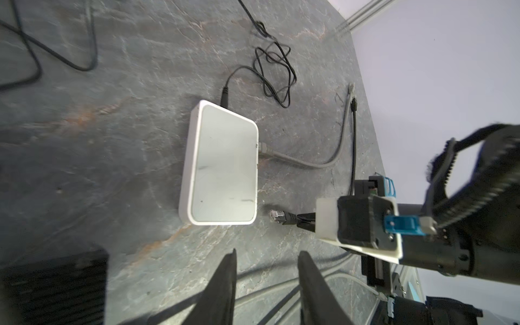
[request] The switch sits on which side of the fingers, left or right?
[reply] Should be left.
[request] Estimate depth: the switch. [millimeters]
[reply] About 172 mm.
